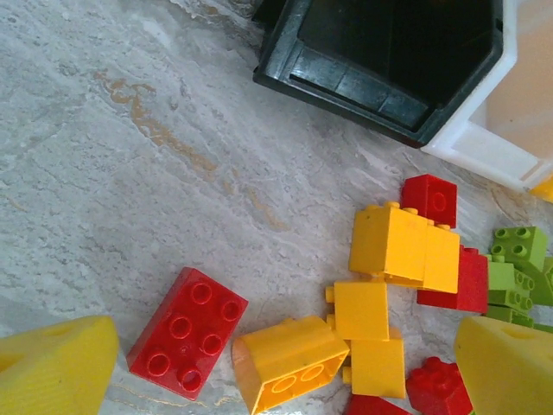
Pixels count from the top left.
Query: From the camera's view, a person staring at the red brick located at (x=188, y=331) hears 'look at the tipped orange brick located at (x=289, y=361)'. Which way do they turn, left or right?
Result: right
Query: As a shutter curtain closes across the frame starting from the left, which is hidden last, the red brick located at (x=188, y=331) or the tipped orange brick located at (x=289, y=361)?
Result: the tipped orange brick
